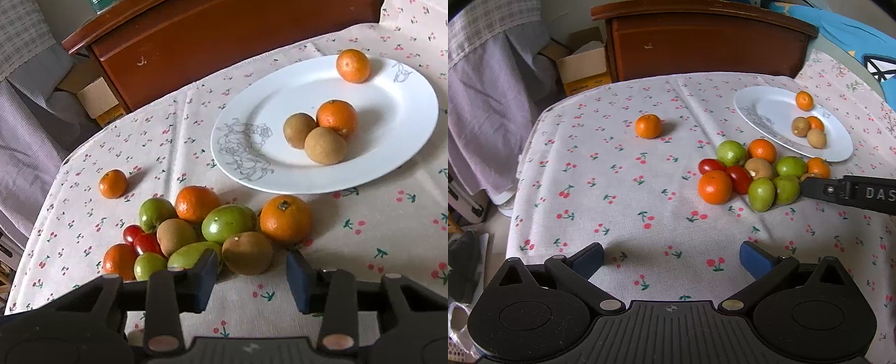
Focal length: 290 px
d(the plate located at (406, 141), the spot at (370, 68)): 0.12 metres
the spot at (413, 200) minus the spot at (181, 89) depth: -0.27 metres
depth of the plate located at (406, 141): 0.18 metres
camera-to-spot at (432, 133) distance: 0.17 metres
